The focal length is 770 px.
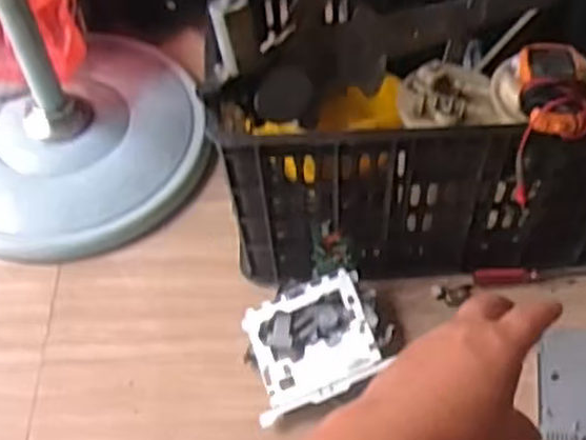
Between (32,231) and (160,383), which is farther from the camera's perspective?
(32,231)

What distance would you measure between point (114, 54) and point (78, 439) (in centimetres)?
60.0

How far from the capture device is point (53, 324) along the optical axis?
0.997 m

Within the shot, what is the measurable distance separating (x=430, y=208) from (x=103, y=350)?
1.454 ft

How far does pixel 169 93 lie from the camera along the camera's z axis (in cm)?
119.2

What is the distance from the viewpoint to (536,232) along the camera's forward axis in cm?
94.3

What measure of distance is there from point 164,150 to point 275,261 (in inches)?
10.15

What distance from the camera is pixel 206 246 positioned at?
106.1cm

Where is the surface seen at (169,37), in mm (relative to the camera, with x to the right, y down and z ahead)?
(-197, -295, 1316)

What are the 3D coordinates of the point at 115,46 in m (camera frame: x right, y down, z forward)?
(-0.266, -0.260, 1.232)

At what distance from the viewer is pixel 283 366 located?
90.5cm

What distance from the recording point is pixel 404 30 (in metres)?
0.913

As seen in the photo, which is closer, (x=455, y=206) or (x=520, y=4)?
(x=455, y=206)

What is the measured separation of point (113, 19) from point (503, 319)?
996 mm

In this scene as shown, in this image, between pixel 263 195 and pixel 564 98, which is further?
pixel 263 195

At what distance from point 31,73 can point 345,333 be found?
1.771ft

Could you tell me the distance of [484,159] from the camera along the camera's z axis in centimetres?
82.8

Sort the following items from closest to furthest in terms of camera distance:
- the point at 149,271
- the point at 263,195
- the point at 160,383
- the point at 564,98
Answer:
1. the point at 564,98
2. the point at 263,195
3. the point at 160,383
4. the point at 149,271

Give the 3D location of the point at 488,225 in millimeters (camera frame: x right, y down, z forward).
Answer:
(245, 7, 947)

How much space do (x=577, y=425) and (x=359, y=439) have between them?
627 millimetres

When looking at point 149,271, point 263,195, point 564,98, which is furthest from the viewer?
point 149,271

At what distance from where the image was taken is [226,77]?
0.799 m

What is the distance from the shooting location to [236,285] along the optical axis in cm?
102.9
